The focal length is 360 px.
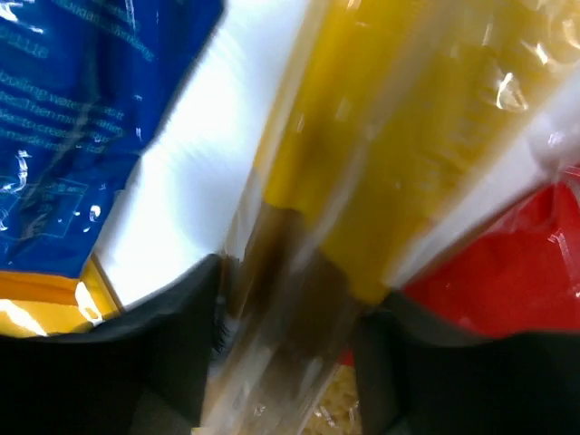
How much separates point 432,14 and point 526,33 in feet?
0.093

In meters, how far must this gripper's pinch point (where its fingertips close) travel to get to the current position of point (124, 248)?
0.068

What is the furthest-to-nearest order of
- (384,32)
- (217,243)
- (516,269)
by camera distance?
1. (217,243)
2. (516,269)
3. (384,32)

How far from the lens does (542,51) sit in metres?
0.106

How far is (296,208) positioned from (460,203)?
0.202 feet

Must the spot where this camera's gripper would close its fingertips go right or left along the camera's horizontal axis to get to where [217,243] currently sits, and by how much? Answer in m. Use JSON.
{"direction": "left", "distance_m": 0.028}

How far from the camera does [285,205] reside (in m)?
0.127

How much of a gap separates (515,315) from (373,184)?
69mm

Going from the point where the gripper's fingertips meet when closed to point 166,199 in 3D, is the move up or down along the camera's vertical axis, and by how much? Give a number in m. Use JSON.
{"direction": "up", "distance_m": 0.025}

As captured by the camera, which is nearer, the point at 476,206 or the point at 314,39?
the point at 314,39

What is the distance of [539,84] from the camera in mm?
111

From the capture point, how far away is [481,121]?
0.381 feet

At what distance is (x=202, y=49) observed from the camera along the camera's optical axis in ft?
0.367

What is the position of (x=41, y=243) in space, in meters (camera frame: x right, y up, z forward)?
(-0.091, -0.010, 0.125)

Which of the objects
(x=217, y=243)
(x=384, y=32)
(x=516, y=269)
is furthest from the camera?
(x=217, y=243)

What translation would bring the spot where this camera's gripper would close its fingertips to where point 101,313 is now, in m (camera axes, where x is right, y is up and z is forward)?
(-0.082, -0.025, 0.009)

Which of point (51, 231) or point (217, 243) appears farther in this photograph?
point (217, 243)

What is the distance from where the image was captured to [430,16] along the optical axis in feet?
0.337

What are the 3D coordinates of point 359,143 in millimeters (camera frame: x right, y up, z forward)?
(21, 24, 120)

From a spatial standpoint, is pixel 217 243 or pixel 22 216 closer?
pixel 22 216

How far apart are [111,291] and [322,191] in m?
0.110

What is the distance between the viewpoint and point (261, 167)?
0.129 metres

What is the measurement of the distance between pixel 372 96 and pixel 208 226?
0.261 feet

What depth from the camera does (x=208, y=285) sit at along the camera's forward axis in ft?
0.353

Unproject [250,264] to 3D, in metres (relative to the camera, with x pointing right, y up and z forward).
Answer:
(-0.018, -0.018, 0.132)

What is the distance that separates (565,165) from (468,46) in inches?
2.13

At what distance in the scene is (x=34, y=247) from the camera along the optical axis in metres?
0.125
